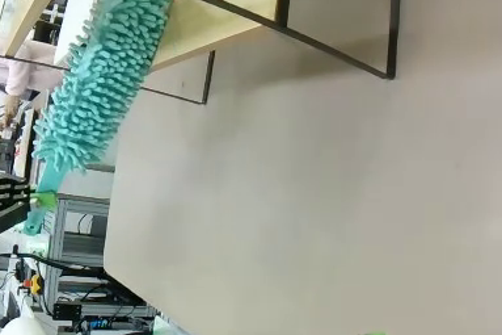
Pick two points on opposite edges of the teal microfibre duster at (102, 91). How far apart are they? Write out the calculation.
True size ≈ 9.7 cm
Edges: (65, 72), (130, 105)
Size in pixels = √((130 - 65)² + (105 - 72)²) = 73 px
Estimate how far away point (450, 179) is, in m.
0.391
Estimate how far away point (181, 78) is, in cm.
88.3
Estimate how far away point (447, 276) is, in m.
0.383
